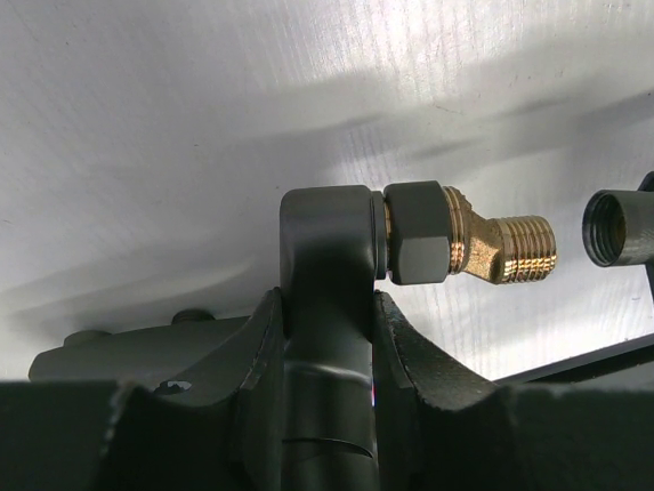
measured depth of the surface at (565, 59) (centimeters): 14.0
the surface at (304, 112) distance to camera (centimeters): 14.1
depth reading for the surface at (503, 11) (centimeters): 12.6
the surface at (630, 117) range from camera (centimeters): 15.9
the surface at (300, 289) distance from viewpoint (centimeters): 12.1
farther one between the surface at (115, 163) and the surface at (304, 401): surface at (115, 163)
